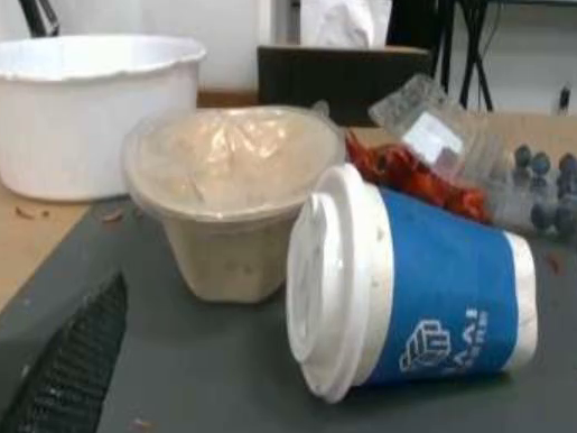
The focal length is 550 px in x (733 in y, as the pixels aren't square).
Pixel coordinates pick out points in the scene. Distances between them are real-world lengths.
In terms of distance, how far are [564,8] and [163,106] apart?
2.732 meters

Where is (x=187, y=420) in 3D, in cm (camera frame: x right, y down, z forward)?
(-4.9, 7.5, 26.7)

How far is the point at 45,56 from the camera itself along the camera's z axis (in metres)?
0.595

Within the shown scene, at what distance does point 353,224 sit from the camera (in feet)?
0.794

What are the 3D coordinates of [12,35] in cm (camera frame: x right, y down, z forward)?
(-40.4, -20.0, 80.7)

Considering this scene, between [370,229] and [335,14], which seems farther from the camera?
[335,14]

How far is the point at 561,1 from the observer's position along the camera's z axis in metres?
2.424

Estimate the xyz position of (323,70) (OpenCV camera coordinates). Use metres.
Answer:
(0.045, -0.141, 0.698)

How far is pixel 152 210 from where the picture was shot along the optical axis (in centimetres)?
30.1

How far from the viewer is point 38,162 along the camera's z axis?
1.542 ft

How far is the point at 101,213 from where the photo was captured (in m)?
0.470

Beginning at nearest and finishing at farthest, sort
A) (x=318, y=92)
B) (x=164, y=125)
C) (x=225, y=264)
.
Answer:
(x=225, y=264), (x=164, y=125), (x=318, y=92)

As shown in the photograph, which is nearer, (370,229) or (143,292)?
(370,229)

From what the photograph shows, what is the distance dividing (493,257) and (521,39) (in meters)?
2.767

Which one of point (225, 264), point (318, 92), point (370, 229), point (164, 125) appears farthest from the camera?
point (318, 92)

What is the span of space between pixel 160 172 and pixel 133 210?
118 mm

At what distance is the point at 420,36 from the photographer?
2441mm

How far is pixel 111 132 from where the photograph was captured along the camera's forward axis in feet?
1.541

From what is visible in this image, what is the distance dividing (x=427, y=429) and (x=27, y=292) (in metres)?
0.267

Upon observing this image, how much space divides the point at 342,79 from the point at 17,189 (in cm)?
39.4

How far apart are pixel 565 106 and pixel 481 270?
2.922m

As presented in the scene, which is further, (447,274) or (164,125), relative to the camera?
(164,125)

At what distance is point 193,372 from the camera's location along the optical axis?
0.297 m
